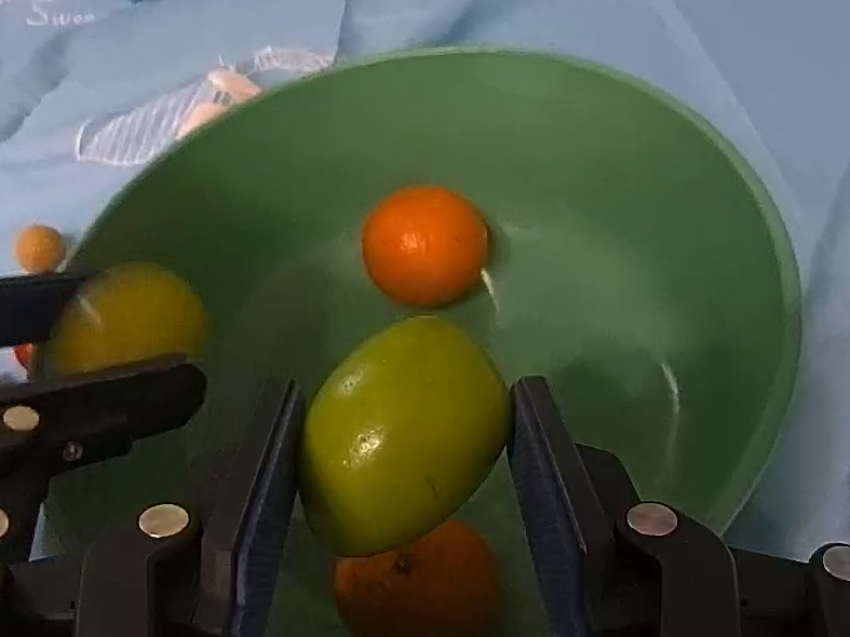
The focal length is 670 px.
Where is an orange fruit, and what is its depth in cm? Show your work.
Location: (426, 240)
Edges: (361, 246), (488, 246)
Apparent span = 488 − 361 = 127 px
Physical span ≈ 4.6 cm
Distance from the camera = focal length × physical span / apparent span = 670 × 4.6 / 127 = 24.3 cm
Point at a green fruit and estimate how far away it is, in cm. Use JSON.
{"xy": [408, 420], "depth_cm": 10.2}
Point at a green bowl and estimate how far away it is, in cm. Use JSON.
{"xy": [642, 280], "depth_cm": 21.5}
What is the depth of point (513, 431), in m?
0.11
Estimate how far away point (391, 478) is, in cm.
9.9
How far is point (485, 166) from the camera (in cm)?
24.7
